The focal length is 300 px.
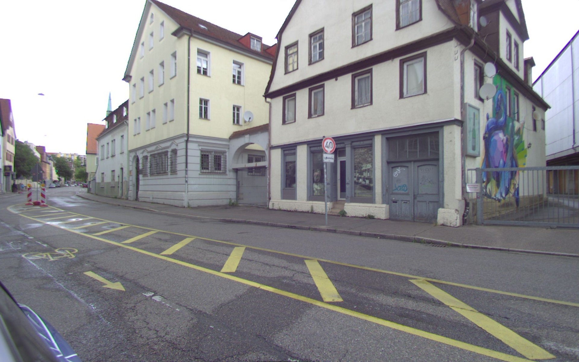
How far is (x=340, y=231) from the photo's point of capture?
10.0m

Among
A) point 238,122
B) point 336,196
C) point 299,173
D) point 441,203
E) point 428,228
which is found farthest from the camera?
point 238,122

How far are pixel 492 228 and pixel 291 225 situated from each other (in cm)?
682

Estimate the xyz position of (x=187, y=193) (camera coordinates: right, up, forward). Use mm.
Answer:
(-6183, -839, 19019)

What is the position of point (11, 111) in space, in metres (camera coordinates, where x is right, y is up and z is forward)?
(-44.55, 10.77, 48.92)

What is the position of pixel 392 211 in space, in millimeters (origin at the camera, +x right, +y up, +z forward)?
(4425, -1241, 12356)

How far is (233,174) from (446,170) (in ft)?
45.8

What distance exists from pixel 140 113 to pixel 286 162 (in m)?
15.1

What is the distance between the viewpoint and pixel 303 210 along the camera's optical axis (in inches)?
610

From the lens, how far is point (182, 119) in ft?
62.1

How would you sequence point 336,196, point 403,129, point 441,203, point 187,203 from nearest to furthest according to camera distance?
point 441,203 → point 403,129 → point 336,196 → point 187,203

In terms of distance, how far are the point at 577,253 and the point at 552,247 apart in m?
0.47

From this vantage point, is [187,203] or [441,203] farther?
[187,203]

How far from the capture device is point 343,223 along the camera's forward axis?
37.3 feet

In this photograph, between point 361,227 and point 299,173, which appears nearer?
point 361,227

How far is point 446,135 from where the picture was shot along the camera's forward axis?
10.7 meters

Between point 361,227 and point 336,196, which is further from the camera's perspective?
point 336,196

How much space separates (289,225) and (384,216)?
3975 millimetres

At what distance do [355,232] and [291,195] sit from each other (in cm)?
700

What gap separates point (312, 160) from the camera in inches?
611

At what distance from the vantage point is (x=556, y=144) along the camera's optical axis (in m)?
36.0

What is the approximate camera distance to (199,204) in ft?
63.8

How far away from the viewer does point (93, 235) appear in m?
8.81
